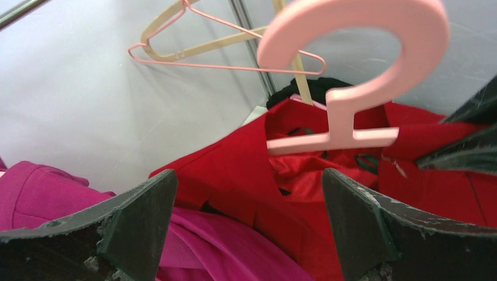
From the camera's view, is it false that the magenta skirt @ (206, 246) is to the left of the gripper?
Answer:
no
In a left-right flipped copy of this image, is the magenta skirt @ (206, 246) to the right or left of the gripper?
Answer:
right
